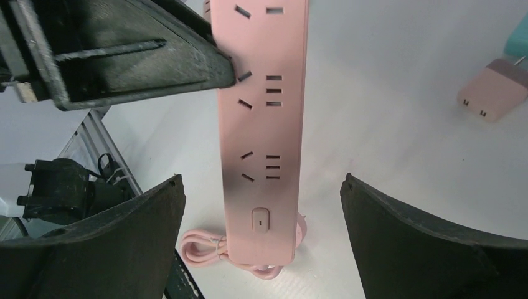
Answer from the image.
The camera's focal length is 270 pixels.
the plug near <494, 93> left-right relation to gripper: Right
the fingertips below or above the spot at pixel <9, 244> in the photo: Above
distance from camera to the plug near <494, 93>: 24.1 cm
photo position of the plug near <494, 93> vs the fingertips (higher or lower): Higher
